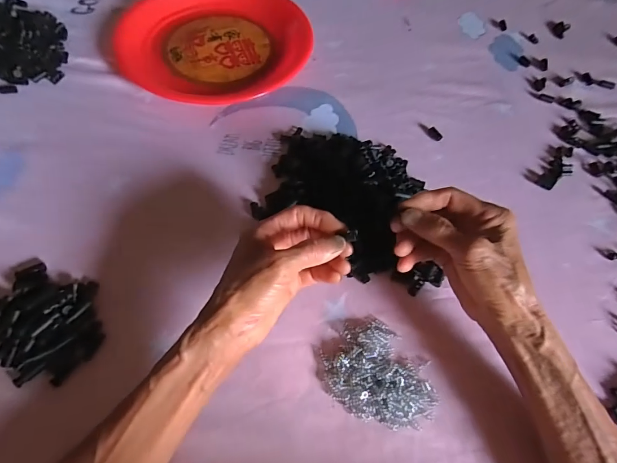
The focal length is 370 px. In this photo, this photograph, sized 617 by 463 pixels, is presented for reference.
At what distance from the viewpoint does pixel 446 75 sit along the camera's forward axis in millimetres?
523

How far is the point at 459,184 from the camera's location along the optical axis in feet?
1.434

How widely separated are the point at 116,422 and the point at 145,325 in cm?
10.7

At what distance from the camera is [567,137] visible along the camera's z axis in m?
0.473

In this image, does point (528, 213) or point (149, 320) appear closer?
point (149, 320)

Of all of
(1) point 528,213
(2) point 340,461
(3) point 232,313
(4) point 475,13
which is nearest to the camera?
(3) point 232,313

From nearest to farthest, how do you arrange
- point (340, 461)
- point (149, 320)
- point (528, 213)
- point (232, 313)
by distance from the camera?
point (232, 313)
point (340, 461)
point (149, 320)
point (528, 213)

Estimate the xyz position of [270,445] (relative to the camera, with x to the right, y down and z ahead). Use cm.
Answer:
(-3.1, 17.4, 31.3)

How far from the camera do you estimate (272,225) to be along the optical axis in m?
0.306

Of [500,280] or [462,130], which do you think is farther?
[462,130]

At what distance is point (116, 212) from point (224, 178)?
4.65 inches

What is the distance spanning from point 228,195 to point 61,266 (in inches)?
6.88

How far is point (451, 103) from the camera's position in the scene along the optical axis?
19.53 inches

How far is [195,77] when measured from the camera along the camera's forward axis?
49.1cm

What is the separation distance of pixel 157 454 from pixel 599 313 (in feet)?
1.369

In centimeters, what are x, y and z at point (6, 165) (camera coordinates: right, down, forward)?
(-34.1, -7.5, 41.8)

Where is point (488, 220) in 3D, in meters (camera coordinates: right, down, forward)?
(0.142, -0.009, 0.296)

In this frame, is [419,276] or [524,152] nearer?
[419,276]

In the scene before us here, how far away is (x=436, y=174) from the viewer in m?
0.441

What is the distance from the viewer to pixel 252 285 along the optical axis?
264mm

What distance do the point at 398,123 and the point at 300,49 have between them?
171mm

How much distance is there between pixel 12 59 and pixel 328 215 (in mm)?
489

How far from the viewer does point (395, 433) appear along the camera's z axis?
316 mm
